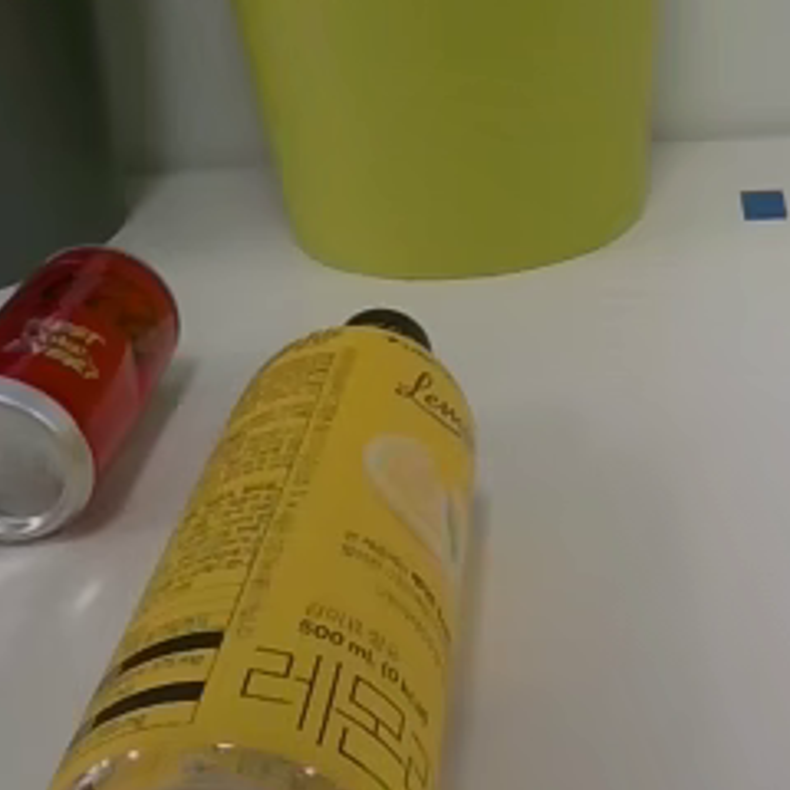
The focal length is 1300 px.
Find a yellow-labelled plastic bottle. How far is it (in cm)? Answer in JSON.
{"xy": [264, 762], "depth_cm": 19.7}
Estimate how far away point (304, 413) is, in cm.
28.7
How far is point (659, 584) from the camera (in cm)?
33.4
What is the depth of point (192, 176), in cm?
66.8
